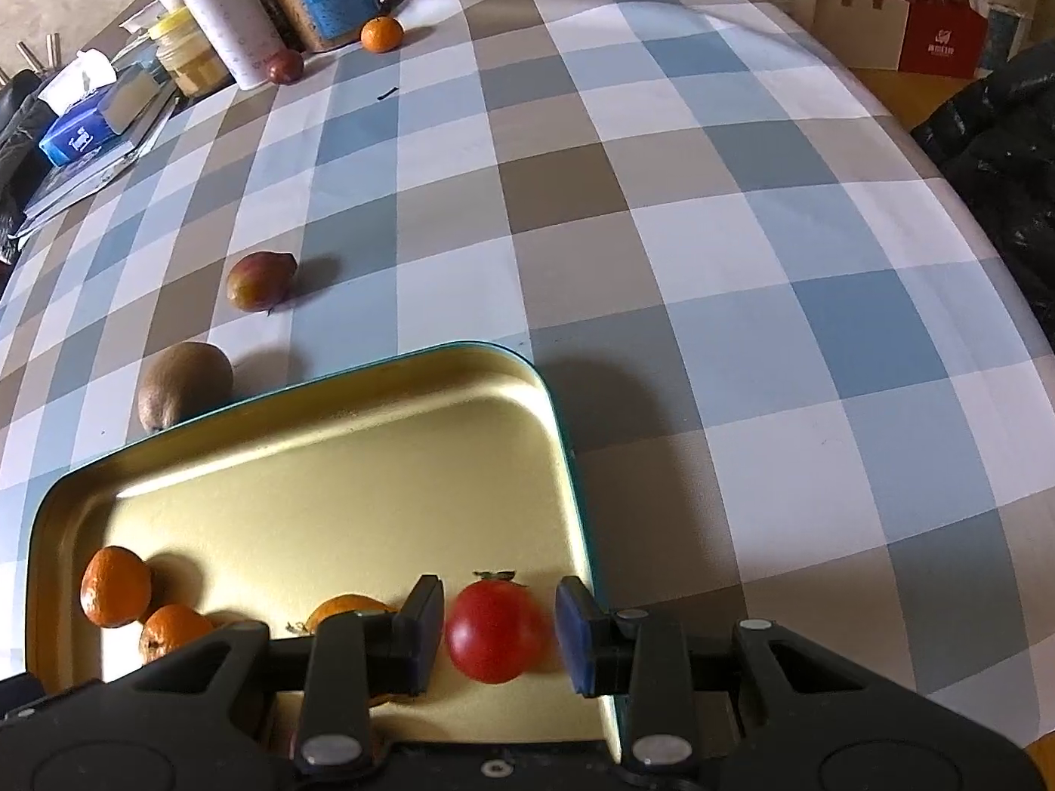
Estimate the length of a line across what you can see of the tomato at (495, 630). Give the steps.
Physical size: about 3.7 cm
Endpoints: (473, 582), (517, 677)
Size in the image = sqrt((517 - 473)^2 + (677 - 582)^2) = 105 px
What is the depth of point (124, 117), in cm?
49.1
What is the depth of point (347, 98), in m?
0.393
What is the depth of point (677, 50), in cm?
32.9
